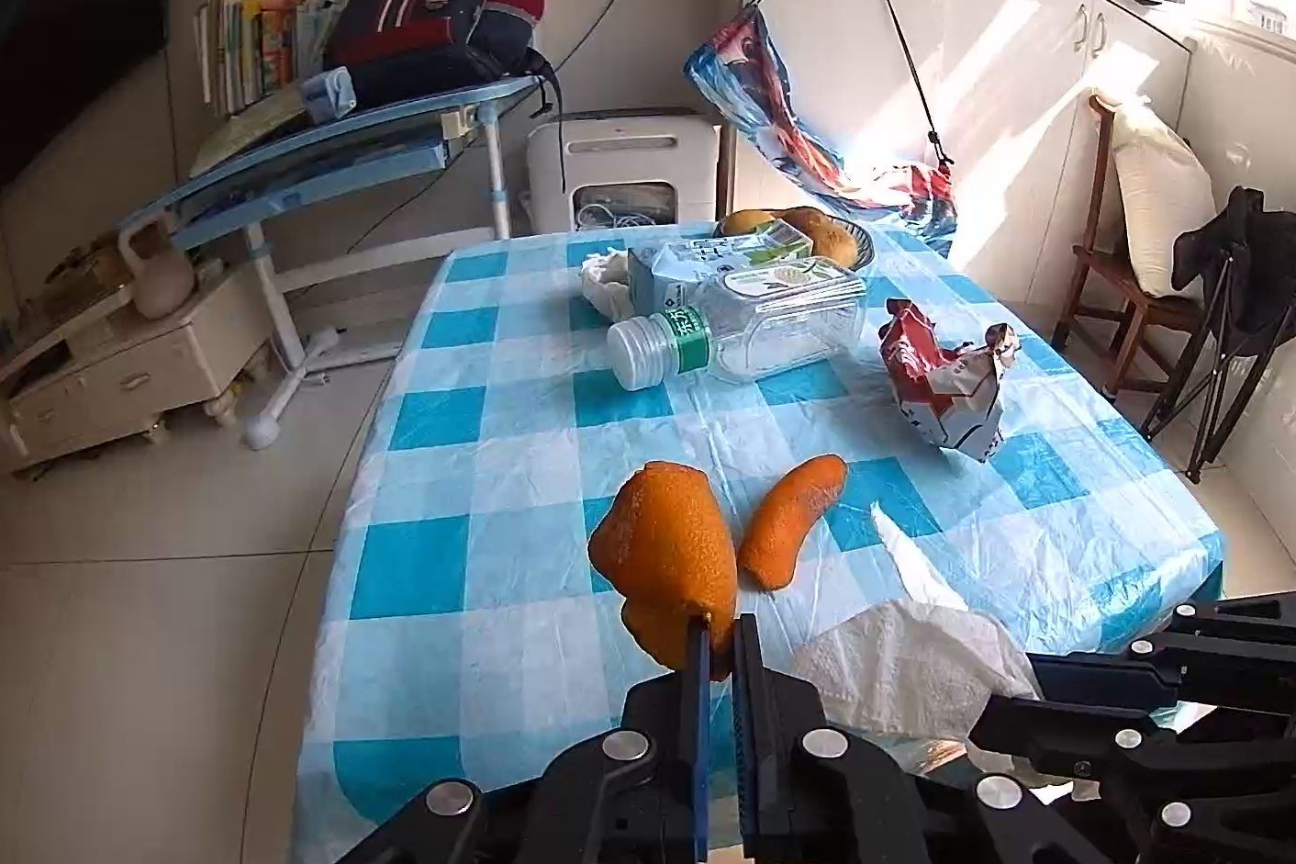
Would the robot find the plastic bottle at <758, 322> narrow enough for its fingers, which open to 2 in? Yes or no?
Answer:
no
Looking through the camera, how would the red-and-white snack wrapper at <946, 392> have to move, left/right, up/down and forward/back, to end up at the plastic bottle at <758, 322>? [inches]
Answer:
left 3.7 in, up 1.7 in, forward 1.5 in
